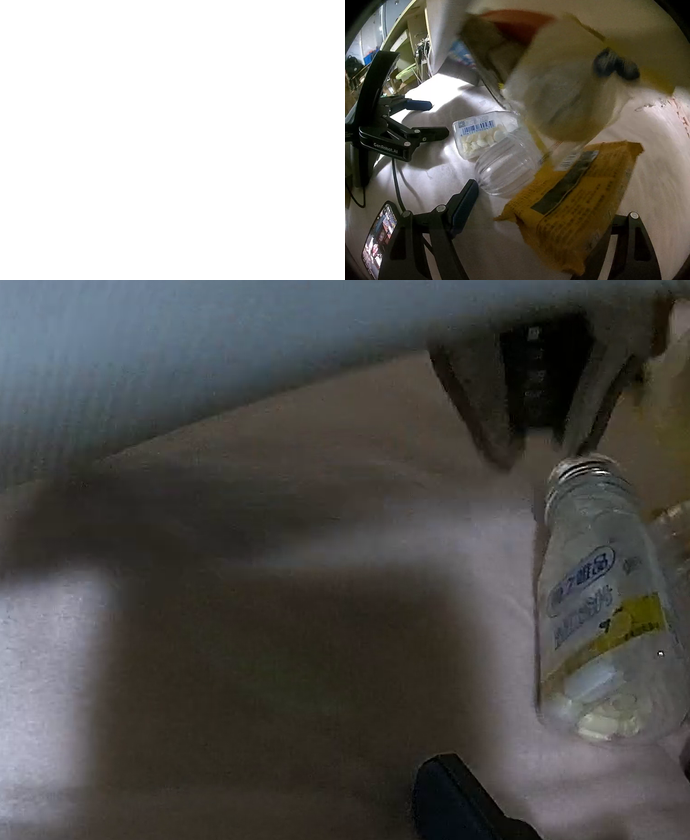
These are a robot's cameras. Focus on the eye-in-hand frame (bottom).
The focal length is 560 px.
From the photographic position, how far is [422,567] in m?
0.15

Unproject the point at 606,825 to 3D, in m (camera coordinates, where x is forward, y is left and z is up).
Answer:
(0.113, -0.066, -0.059)

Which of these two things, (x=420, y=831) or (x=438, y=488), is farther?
(x=438, y=488)

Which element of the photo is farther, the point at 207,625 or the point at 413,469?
the point at 413,469

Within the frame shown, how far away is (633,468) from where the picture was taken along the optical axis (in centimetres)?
21.3

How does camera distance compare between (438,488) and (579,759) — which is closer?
(579,759)

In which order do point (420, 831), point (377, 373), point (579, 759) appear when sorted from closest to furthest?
point (420, 831), point (579, 759), point (377, 373)

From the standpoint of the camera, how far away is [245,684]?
0.12m

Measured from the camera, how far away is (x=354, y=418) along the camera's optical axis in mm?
189

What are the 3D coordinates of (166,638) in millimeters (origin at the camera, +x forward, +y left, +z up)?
(119, 39, -17)

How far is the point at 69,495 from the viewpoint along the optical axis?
0.459ft

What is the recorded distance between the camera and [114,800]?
93mm

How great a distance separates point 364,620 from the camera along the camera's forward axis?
0.14 metres

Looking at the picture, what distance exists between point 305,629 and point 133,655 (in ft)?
0.13

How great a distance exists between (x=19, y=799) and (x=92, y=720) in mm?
22

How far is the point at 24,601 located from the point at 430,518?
113 millimetres

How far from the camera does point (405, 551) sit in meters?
0.15

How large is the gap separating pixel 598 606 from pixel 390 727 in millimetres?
53

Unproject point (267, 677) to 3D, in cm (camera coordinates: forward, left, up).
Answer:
(11.9, 1.6, -2.5)

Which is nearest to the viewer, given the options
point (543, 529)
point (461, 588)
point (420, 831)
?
point (420, 831)

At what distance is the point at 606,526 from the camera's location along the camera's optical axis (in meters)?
0.13

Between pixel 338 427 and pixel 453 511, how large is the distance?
4.7cm
